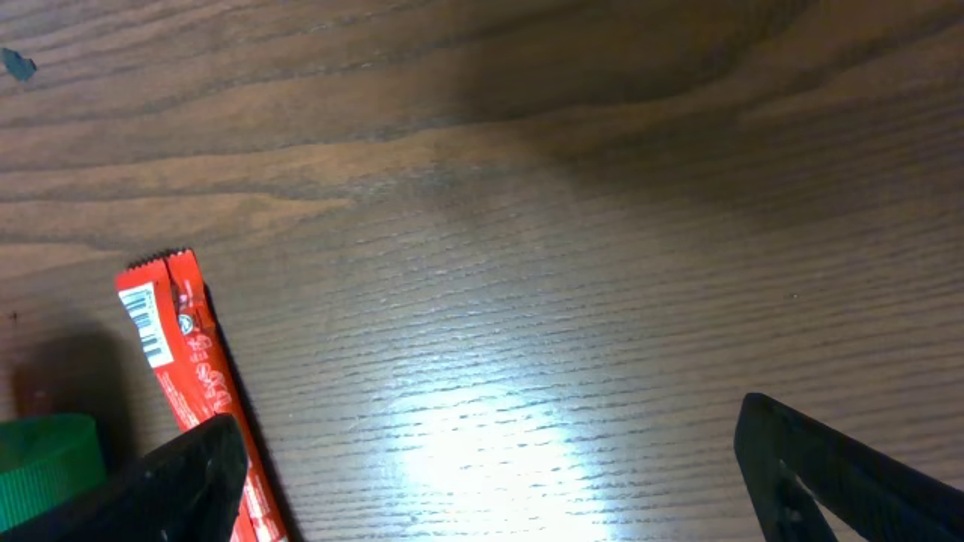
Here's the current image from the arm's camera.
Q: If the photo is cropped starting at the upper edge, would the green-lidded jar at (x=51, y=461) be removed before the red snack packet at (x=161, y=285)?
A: no
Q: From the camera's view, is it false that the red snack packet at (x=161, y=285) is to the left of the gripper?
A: no
